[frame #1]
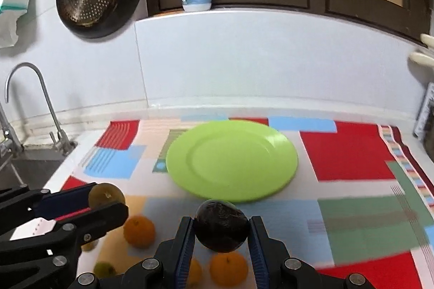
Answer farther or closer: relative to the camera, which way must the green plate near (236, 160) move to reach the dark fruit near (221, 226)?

closer

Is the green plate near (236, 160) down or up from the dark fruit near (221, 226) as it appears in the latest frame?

up

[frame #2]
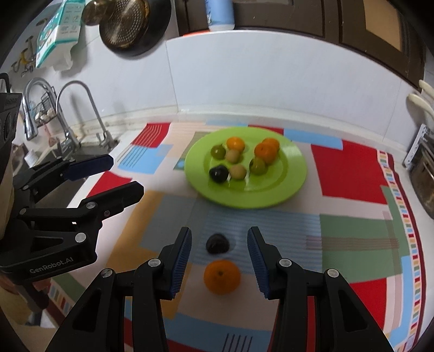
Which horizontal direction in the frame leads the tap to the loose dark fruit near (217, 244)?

right

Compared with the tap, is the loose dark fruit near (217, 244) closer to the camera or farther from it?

closer

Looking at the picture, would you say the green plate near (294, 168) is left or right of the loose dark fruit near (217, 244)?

right

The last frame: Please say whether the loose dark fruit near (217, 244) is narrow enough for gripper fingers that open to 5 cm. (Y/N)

Y.

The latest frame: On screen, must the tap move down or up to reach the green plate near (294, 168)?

down

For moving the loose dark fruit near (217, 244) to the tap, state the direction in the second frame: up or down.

up

